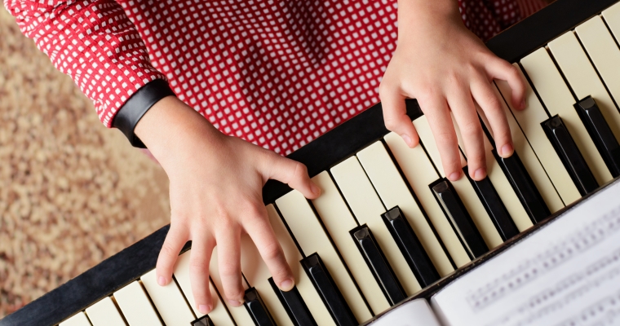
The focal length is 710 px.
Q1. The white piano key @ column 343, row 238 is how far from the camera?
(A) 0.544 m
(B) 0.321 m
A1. A

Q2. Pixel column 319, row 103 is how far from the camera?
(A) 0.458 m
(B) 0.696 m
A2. B

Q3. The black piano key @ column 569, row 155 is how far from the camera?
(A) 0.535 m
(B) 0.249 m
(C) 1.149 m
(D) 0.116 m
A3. A

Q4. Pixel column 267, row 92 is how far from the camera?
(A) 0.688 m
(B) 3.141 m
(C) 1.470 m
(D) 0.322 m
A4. A

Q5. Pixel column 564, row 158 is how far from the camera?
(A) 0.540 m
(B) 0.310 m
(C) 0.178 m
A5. A

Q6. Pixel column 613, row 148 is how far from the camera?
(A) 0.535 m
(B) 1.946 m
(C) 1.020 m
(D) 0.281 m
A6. A

